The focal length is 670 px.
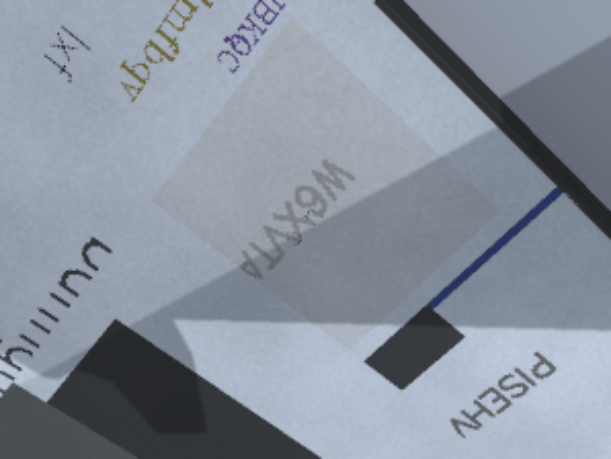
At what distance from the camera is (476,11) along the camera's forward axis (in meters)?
0.114

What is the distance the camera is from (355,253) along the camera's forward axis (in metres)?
0.115

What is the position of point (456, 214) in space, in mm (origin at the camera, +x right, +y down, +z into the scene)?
(25, -3, 109)

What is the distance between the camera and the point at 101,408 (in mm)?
140

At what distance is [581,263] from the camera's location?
10.8 cm

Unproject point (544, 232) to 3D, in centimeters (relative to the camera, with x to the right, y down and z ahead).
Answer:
(4.0, 0.0, 10.7)

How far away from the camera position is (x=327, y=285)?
0.390 ft

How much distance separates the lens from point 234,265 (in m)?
0.121

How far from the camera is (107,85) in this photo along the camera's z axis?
11.2cm

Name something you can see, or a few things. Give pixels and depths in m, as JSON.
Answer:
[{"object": "book", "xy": [249, 308], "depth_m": 0.124}]

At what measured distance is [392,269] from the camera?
115 millimetres
